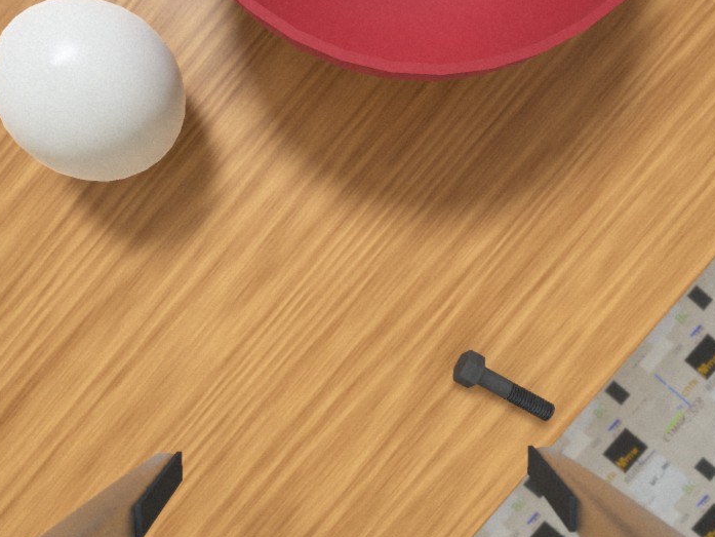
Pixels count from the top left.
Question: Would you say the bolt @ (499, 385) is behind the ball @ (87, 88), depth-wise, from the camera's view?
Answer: yes

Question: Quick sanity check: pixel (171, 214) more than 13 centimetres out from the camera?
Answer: yes

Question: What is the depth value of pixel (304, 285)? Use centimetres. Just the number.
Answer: 22.1

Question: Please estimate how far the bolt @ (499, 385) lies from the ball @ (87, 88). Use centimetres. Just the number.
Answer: 17.6

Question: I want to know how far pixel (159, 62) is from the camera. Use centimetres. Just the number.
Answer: 17.3

